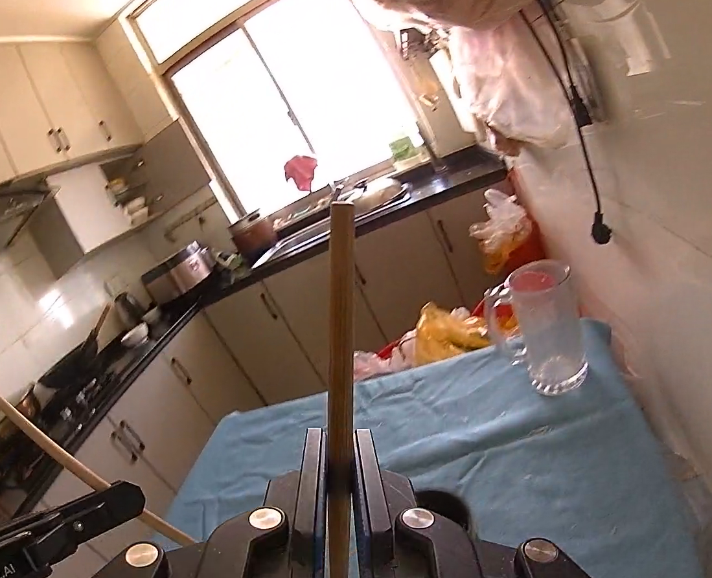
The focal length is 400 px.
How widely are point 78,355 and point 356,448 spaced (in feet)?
4.912

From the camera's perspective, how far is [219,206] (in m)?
2.096

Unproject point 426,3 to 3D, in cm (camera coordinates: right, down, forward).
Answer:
(9.4, -36.5, 40.4)

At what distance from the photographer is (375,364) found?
3.319 feet

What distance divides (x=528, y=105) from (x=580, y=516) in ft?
1.857

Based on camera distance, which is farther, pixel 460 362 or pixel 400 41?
pixel 400 41

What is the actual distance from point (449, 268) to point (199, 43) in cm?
182.3

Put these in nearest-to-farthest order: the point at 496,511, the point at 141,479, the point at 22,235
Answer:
the point at 496,511 → the point at 141,479 → the point at 22,235

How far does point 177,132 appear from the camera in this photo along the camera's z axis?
1.939m

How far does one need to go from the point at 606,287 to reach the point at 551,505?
52.4 centimetres

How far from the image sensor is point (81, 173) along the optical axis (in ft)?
5.066

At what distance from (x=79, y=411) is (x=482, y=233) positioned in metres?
1.470

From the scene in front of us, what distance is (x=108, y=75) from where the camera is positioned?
178.5cm

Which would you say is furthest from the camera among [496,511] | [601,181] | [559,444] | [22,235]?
[22,235]

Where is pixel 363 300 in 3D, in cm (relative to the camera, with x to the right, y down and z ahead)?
(3.1, 4.4, 160.9)

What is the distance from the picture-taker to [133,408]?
46.36 inches

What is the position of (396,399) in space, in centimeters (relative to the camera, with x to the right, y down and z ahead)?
(6.1, 16.5, 57.9)

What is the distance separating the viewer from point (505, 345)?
0.497 m

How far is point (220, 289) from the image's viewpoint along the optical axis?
1722mm

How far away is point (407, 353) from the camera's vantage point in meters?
0.969

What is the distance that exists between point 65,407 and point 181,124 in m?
1.574

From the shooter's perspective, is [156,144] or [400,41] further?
[156,144]

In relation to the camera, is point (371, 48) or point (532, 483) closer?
point (532, 483)
